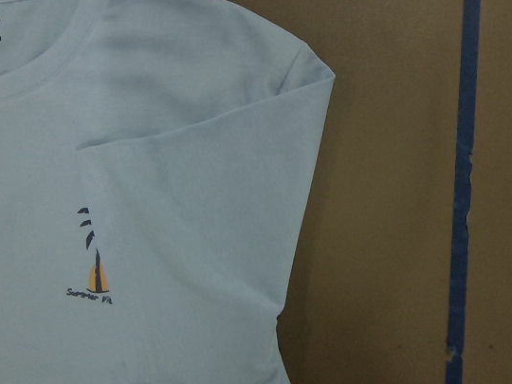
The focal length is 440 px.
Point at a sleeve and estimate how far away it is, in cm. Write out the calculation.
Pixel: (204, 198)
Edges: (113, 141), (310, 184)
Apparent size = √((310 - 113)² + (184 - 141)²) = 202 px
Real size ≈ 13.8 cm
Distance = focal length · real size / apparent size = 440 · 13.8 / 202 = 30.1 cm
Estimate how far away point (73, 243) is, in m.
0.308
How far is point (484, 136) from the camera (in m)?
0.272
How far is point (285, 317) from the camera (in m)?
0.289
